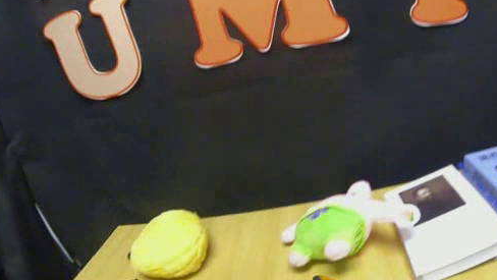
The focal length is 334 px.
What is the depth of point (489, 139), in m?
0.64
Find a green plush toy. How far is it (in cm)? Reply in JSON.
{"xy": [332, 231], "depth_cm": 47.6}
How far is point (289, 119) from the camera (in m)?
0.76
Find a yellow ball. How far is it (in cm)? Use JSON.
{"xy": [169, 242], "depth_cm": 59.7}
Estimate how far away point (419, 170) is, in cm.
72.0
